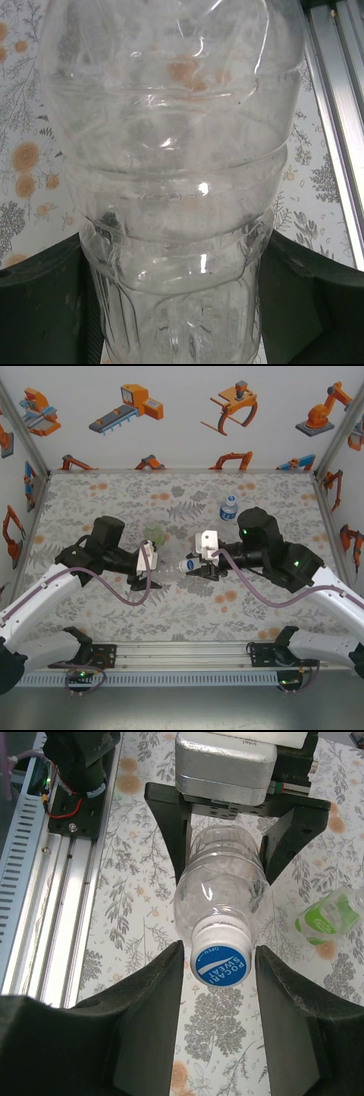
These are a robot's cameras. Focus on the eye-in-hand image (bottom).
Question: From fingertips to the green-tinted bottle at pixel x=329, y=914, what's the distance? Use centimeters. Roughly is fine.
Answer: About 30 cm

Question: Estimate the left/right move needed to align the gripper with the aluminium rail at pixel x=24, y=907. Use centimeters. Roughly is fine.
Answer: 27 cm to the left

Question: If the gripper moves 15 cm in the direction it points, is it still short of the aluminium rail at pixel x=24, y=907, or not?
Answer: Yes

